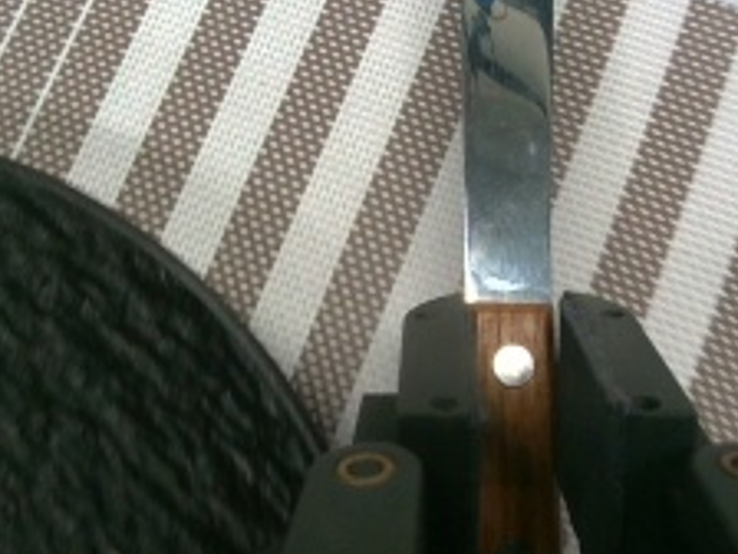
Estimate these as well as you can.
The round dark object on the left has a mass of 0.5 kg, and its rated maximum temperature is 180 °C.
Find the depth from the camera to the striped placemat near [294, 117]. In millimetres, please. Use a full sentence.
The camera sees the striped placemat near [294, 117] at a depth of 142 mm.
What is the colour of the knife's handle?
Brown
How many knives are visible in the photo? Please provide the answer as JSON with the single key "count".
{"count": 1}
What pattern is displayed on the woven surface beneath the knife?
Stripes
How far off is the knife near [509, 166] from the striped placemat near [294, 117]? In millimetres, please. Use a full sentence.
distance from the striped placemat near [294, 117] to the knife near [509, 166] is roughly 58 mm
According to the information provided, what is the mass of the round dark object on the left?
0.5 kg
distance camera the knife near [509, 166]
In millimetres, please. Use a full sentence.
The estimated depth of the knife near [509, 166] from the camera is 97 mm.
